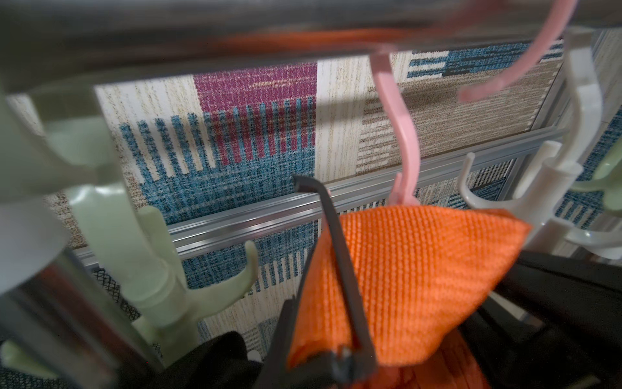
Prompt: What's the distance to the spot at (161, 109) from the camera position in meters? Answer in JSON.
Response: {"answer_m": 0.209}

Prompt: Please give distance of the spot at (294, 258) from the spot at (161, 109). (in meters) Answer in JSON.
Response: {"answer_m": 0.294}

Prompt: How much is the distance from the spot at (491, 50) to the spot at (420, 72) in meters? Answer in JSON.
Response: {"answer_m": 0.144}

